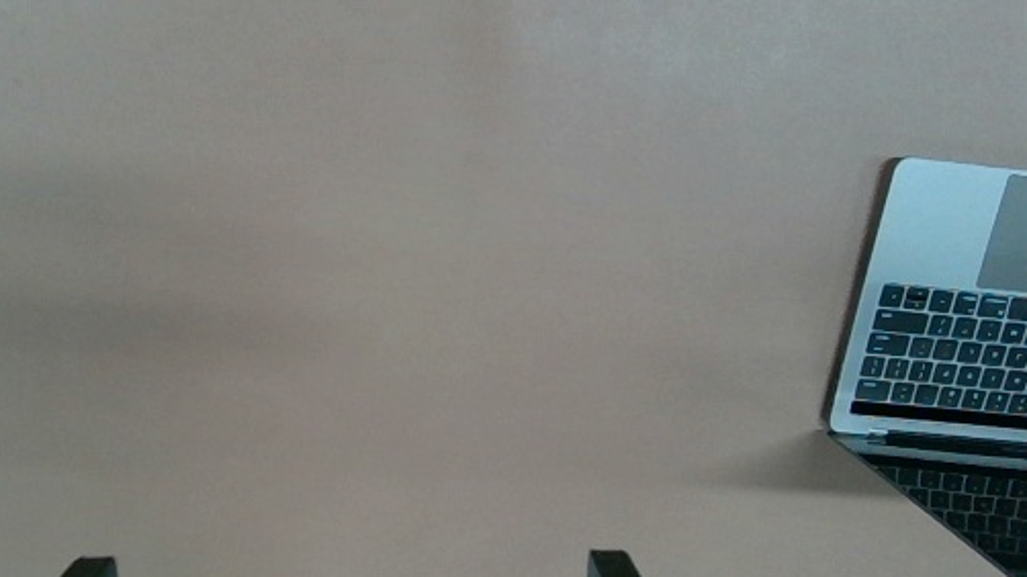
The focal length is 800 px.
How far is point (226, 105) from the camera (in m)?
0.54
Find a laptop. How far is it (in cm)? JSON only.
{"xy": [944, 381], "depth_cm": 59.2}
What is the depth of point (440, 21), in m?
0.53
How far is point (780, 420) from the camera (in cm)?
60.5
